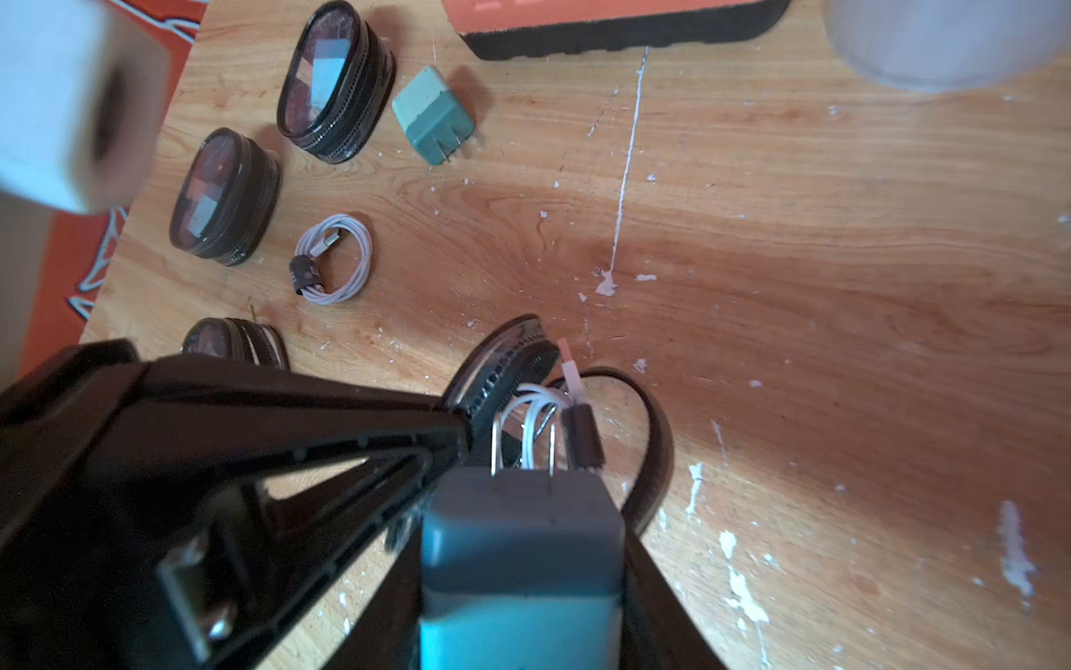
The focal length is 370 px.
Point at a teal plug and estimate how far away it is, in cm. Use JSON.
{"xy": [521, 540], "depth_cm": 7.4}
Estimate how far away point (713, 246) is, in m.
0.187
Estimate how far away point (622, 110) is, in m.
0.219
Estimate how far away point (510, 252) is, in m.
0.231
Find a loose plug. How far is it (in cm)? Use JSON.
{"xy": [432, 114], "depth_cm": 24.0}
